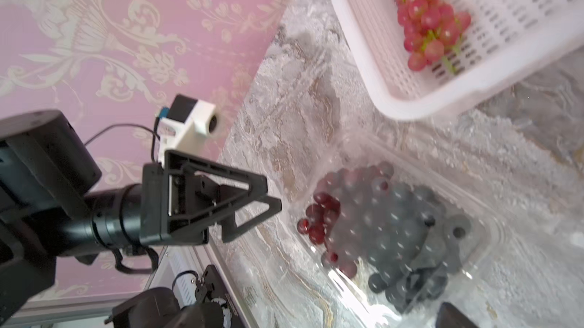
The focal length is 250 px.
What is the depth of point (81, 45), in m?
0.398
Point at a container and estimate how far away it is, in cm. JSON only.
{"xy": [404, 247], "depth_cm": 20.1}
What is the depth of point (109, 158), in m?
0.490
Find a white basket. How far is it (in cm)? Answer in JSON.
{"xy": [540, 7], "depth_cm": 22.5}
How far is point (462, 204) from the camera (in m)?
0.237
